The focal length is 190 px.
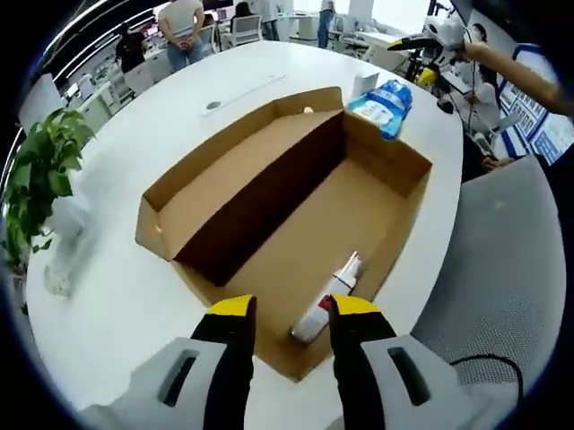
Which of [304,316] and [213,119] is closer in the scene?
[304,316]

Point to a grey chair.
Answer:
[502, 268]

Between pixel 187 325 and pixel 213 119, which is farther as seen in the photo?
pixel 213 119

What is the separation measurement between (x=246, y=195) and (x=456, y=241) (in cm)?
37.3

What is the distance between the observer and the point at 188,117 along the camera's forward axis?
0.382 m

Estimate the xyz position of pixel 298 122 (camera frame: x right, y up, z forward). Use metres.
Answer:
(0.007, 0.140, 0.268)

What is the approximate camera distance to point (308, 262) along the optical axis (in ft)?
0.764

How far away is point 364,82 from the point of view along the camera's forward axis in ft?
1.269

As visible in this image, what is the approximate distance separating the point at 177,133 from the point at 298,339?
1.511ft

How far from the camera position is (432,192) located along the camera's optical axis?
289 millimetres

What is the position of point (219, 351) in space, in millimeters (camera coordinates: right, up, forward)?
(-28, -52, 53)

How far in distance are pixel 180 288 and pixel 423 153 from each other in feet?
1.700

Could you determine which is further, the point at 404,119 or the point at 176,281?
the point at 404,119

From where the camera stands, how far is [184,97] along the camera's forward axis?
0.443 meters

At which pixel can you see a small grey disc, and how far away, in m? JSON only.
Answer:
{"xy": [213, 106], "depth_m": 0.399}

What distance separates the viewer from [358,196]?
0.908 ft

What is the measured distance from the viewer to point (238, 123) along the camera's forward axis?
0.972 feet

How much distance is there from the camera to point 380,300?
8.33 inches

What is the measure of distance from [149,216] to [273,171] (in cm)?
17.2
